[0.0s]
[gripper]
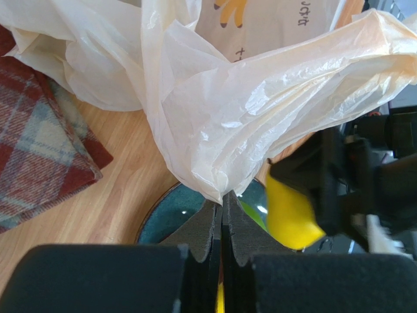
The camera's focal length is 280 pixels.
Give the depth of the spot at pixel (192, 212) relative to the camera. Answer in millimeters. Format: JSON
{"value_mm": 332}

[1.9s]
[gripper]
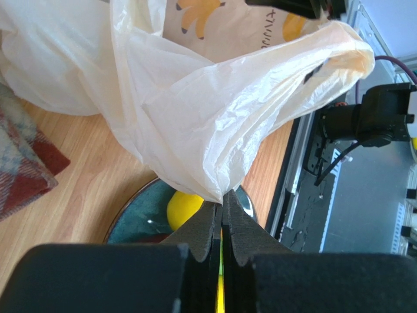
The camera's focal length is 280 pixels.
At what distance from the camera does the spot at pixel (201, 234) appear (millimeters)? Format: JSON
{"value_mm": 86}

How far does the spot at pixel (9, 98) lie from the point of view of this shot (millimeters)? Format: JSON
{"value_mm": 222}

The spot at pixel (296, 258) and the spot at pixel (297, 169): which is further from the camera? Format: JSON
{"value": "spot at pixel (297, 169)"}

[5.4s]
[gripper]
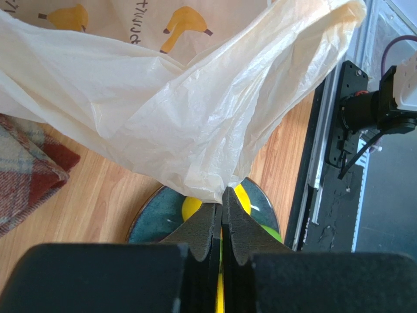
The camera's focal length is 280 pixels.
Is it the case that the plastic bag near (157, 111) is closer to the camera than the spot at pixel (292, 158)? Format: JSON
{"value": true}

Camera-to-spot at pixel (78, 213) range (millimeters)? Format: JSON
{"value_mm": 295}

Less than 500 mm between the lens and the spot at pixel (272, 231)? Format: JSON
{"value": true}

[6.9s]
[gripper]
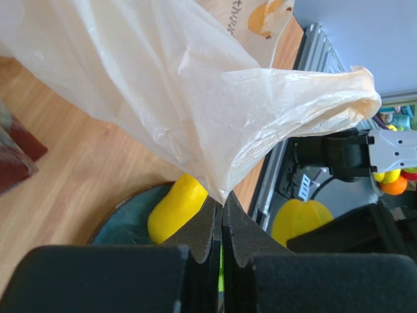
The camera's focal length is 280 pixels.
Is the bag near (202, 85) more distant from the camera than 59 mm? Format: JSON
{"value": true}

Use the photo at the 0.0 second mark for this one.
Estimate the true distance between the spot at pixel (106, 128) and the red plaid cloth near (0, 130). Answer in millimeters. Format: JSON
{"value_mm": 89}

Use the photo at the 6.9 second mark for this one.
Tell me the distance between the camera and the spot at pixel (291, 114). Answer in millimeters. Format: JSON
{"value_mm": 122}

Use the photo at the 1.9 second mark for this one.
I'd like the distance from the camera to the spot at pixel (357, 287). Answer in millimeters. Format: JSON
{"value_mm": 30}

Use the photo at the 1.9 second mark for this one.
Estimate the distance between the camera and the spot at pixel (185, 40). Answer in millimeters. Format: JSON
{"value_mm": 327}

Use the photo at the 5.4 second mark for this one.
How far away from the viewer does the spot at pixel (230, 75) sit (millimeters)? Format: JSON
{"value_mm": 111}

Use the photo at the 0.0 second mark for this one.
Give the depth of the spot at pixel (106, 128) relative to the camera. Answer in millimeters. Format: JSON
{"value_mm": 293}

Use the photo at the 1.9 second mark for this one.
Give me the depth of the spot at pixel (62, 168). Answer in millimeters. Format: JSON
{"value_mm": 242}

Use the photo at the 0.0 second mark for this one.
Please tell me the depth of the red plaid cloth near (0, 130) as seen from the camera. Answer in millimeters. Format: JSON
{"value_mm": 224}

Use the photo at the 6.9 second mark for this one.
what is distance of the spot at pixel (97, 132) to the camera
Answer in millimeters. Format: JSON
{"value_mm": 298}

